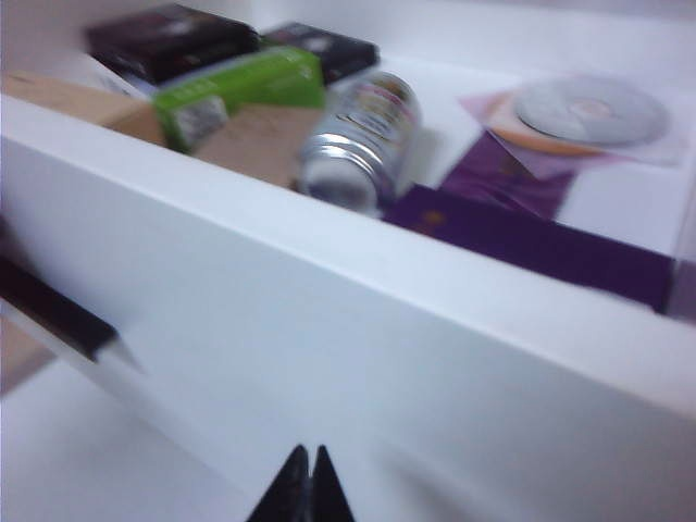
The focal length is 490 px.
> What's the straight distance from the purple booklet at pixel (522, 233) over to the can at pixel (359, 135)?
(A) 5.9 cm
(B) 10.8 cm
(C) 19.8 cm
(D) 36.3 cm
B
> depth check: point (430, 101) beyond point (299, 22)?
(A) No
(B) Yes
A
> From the camera, how far is the can at pixel (359, 135)?
(A) 29.0 cm
(B) 62.1 cm
A
> Please determine whether the purple booklet at pixel (522, 233) is closer to the camera than point (356, 85).
(A) Yes
(B) No
A
> In this picture, how far from the camera is point (168, 51)?
(A) 19.4 cm
(B) 39.5 cm
B
